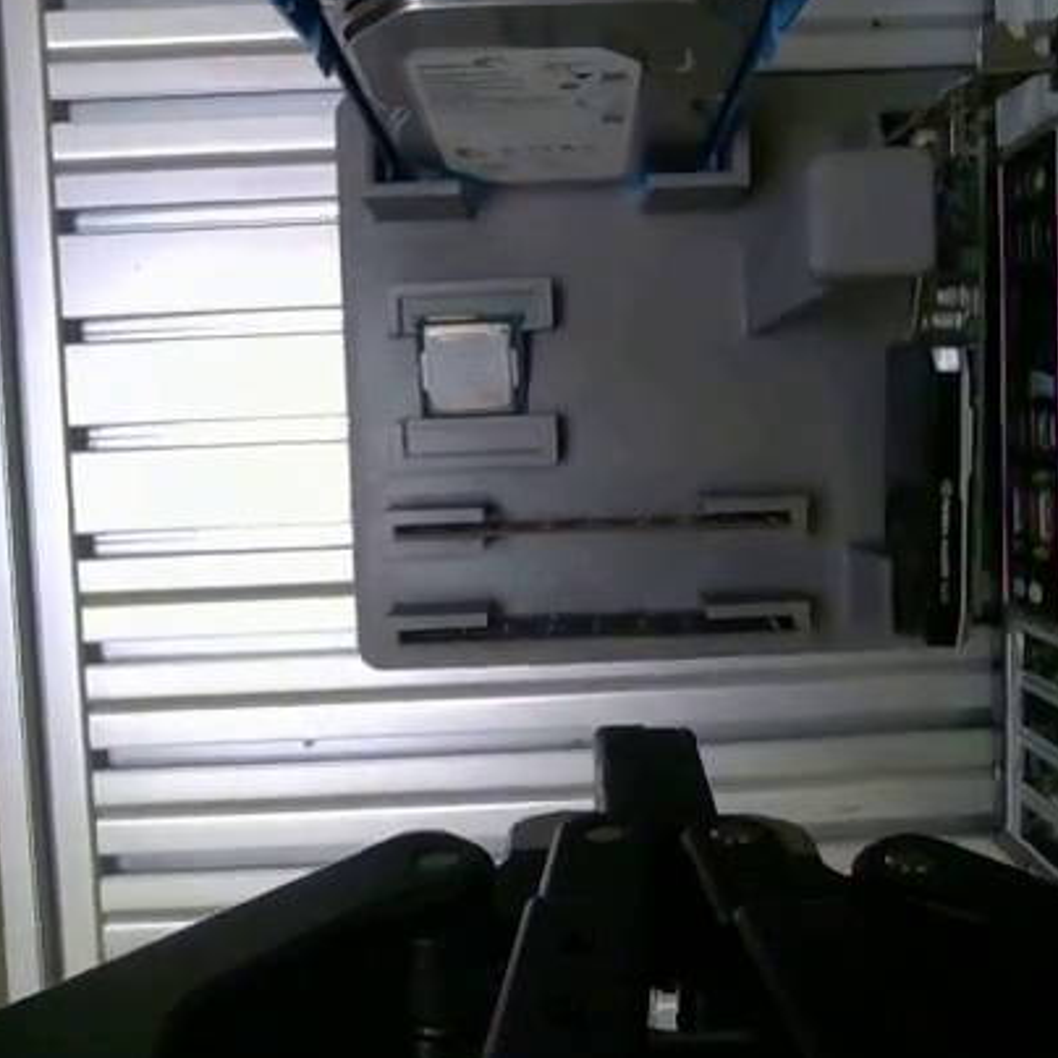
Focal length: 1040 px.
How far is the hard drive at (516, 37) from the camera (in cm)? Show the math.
Actual span ≈ 11.0 cm
Endpoints: (308, 40), (779, 35)
Apparent span = √((779 − 308)² + (40 − 35)²) = 471 px
Distance from the camera = focal length × actual span ÷ apparent span = 1040 × 11.0 ÷ 471 = 24.3 cm
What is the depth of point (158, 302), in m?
0.372
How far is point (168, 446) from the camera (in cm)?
37.5
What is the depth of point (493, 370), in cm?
36.0
